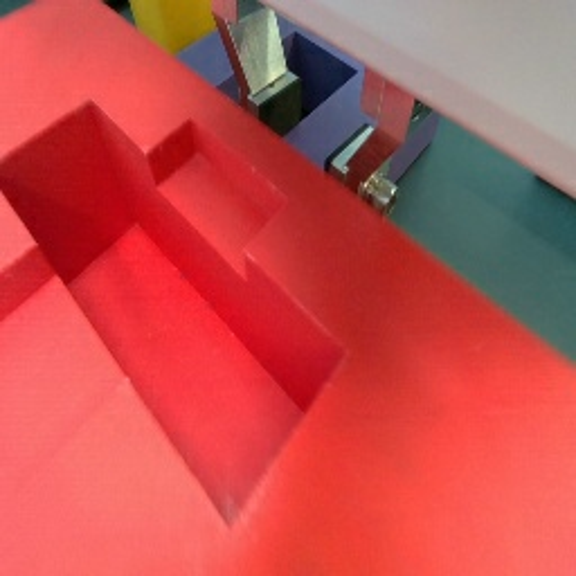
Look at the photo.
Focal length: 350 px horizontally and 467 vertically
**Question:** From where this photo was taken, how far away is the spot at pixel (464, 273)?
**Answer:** 149 mm.

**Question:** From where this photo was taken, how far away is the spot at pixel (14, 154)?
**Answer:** 106 mm.

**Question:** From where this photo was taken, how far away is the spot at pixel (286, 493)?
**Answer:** 63 mm.

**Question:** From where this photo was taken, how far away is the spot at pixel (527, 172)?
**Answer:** 176 mm.

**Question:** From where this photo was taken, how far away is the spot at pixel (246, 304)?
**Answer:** 105 mm.

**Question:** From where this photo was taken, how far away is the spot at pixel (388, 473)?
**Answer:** 64 mm.

